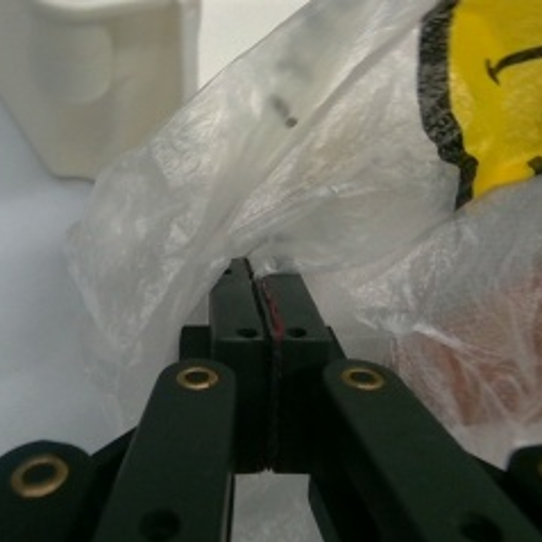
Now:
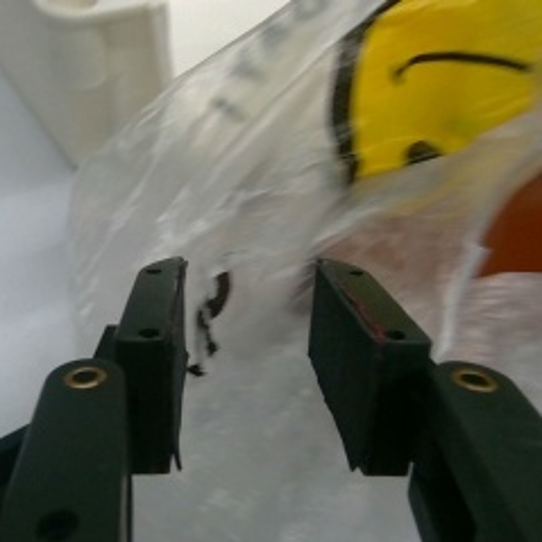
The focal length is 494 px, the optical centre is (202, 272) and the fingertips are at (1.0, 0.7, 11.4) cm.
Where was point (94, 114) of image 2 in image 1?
[89, 120]
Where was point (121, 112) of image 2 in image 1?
[125, 120]
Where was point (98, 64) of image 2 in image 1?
[102, 67]
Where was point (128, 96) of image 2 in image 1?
[135, 103]
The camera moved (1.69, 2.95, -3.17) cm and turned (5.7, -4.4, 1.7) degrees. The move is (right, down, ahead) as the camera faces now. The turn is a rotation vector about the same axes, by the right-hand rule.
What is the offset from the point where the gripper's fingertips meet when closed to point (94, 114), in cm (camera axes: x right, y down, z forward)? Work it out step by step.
Match in image 1: (89, 120)
Lens distortion: small
Corrected for the turn = (89, 120) rotated by (-5.7, 4.4, -1.7) degrees = (127, 177)
Parallax in y = 177 - 114 = 63 px
Pixels from centre = 177 - 272 = -95 px
Depth = (focal length · move down - pixels from centre · move ahead) / parallax = (494 · 2.95 - (-95) · (-3.17)) / 63 = (1457.3 - 301.15) / 63 = 1156.15 / 63 = 18.4 cm
Right of the camera = (x - centre x) · depth / focal length = (94 - 202) · 18.4 / 494 = -4.0 cm
Down from the camera = (y - centre y) · depth / focal length = (114 - 272) · 18.4 / 494 = -5.9 cm
From the fingertips = (right, down, depth) - fingertips = (-4.0, -5.9, 18.4) - (1.0, 0.7, 11.4) = (-5.0, -6.6, 7.0) cm
If I closed now, would that point be between the fingertips? no
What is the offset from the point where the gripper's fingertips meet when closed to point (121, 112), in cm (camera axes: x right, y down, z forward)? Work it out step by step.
Match in image 1: (125, 120)
Lens distortion: small
Corrected for the turn = (125, 120) rotated by (-5.7, 4.4, -1.7) degrees = (161, 175)
Parallax in y = 175 - 112 = 63 px
Pixels from centre = 175 - 272 = -97 px
Depth = (focal length · move down - pixels from centre · move ahead) / parallax = (494 · 2.95 - (-97) · (-3.17)) / 63 = (1457.3 - 307.49) / 63 = 1149.81 / 63 = 18.3 cm
Right of the camera = (x - centre x) · depth / focal length = (121 - 202) · 18.3 / 494 = -3.0 cm
Down from the camera = (y - centre y) · depth / focal length = (112 - 272) · 18.3 / 494 = -5.9 cm
From the fingertips = (right, down, depth) - fingertips = (-3.0, -5.9, 18.3) - (1.0, 0.7, 11.4) = (-4.0, -6.6, 6.9) cm
If I closed now, would that point be between the fingertips? no
